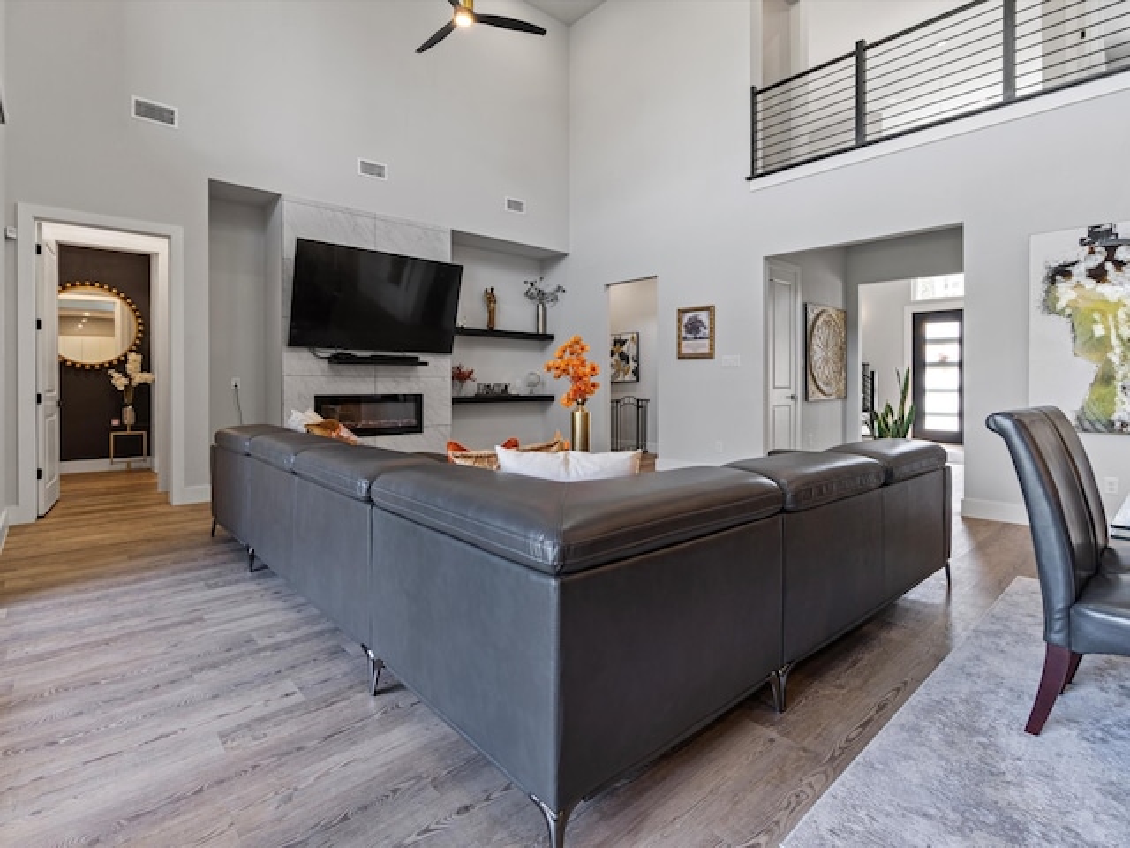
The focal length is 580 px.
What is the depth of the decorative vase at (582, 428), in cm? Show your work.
Edges: (581, 404), (580, 451)
Physical span ≈ 28.9 cm
Span in pixels = √((581 − 580)² + (451 − 404)²) = 47 px
Distance = focal length × physical span / span in pixels = 580 × 28.9 / 47 = 356.6 cm
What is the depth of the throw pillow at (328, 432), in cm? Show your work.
Edges: (304, 425), (357, 438)
Physical span ≈ 30.2 cm
Span in pixels = √((357 − 304)² + (438 − 425)²) = 55 px
Distance = focal length × physical span / span in pixels = 580 × 30.2 / 55 = 318.5 cm
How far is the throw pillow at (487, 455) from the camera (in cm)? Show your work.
Edges: (446, 451), (519, 448)
Physical span ≈ 28.0 cm
Span in pixels = √((519 − 446)² + (451 − 448)²) = 73 px
Distance = focal length × physical span / span in pixels = 580 × 28.0 / 73 = 222.5 cm
